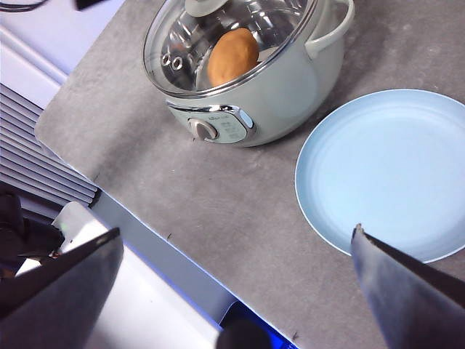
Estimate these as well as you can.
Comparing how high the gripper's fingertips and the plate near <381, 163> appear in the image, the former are lower.
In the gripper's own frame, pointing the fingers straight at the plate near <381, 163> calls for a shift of 16 cm right and 5 cm down.
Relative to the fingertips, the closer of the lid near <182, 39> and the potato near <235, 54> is the potato.
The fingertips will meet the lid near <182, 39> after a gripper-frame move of 8 cm left, 8 cm up and 40 cm forward.
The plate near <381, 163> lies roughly 29 cm from the fingertips.
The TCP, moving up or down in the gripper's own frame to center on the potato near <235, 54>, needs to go 6 cm up.
